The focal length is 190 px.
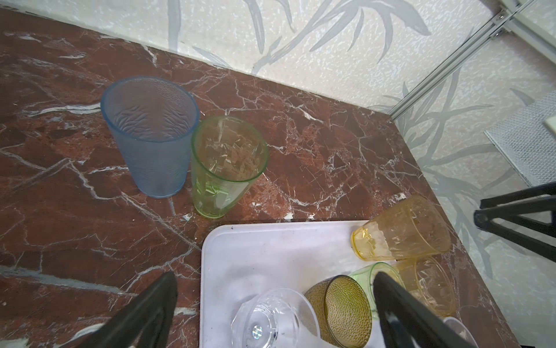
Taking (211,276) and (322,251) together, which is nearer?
(211,276)

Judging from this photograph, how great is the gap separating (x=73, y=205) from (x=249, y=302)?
252 mm

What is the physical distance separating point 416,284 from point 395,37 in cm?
59.8

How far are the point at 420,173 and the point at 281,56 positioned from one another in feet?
1.895

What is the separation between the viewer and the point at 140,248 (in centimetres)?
25.1

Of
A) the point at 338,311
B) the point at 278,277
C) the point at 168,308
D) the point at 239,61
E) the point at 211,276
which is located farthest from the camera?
the point at 239,61

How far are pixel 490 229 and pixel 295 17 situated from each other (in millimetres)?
516

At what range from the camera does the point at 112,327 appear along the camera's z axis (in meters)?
0.062

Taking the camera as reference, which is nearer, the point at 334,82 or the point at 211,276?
the point at 211,276

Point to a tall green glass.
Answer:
(225, 165)

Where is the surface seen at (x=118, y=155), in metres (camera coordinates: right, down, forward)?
(-0.236, -0.024, 0.292)

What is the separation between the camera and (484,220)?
21.9cm

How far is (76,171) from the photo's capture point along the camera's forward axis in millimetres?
260

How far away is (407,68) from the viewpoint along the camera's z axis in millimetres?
658

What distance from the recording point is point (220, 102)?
0.428 m

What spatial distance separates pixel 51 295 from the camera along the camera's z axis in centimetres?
20.1

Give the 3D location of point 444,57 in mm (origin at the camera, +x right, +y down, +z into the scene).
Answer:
(560, -359, 648)

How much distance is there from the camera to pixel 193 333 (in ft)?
0.765

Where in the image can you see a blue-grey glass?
(150, 136)
